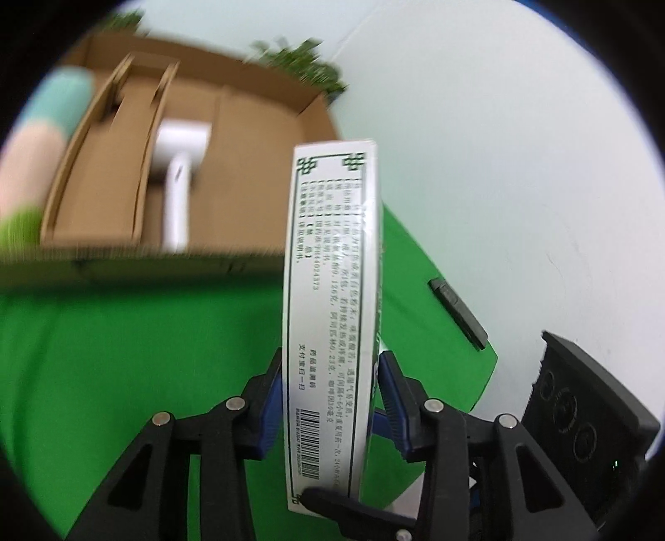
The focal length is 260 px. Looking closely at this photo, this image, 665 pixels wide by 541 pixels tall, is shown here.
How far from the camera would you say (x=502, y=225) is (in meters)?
0.43

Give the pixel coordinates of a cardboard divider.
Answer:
(125, 158)

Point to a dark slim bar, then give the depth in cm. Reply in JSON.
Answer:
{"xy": [456, 312], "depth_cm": 40.6}

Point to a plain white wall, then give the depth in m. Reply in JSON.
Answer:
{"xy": [520, 145], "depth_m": 0.379}

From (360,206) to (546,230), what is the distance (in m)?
0.50

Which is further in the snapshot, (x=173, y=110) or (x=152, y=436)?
(x=173, y=110)

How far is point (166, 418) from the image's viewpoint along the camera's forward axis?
2.51 inches

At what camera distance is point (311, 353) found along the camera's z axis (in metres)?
0.10

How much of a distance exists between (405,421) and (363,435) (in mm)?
27

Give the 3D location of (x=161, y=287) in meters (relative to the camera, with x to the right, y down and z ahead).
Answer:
(-0.129, 0.001, 0.158)

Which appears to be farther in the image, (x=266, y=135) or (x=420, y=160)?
(x=420, y=160)

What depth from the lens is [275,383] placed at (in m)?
0.09

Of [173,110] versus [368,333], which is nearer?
[368,333]

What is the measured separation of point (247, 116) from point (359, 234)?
324 mm

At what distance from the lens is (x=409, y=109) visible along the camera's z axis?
23.88 inches

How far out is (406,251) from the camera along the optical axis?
49.6 centimetres

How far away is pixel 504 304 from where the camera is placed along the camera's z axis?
441 millimetres

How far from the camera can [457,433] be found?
0.06 metres

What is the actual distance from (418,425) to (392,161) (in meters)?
0.73

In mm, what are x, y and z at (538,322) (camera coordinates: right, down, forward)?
(412, 75, 386)
